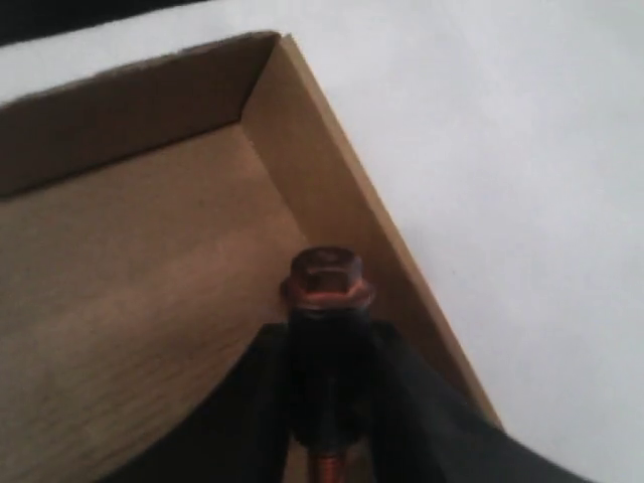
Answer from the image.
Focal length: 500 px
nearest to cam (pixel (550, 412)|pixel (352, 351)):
pixel (352, 351)
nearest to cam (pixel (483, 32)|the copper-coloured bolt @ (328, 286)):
the copper-coloured bolt @ (328, 286)
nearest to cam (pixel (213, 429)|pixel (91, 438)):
pixel (213, 429)
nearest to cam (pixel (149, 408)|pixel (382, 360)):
pixel (382, 360)
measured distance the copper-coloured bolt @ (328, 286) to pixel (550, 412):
145 mm
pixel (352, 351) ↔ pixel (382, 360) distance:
8 mm
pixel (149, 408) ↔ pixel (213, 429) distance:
87 mm
